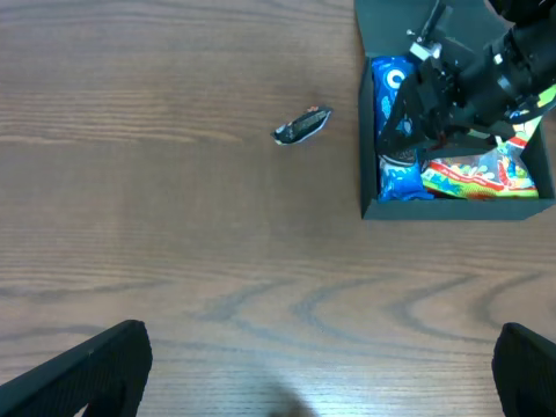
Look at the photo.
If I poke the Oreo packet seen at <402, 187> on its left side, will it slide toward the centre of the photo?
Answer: no
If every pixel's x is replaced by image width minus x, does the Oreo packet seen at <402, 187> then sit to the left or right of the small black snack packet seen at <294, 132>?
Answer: left
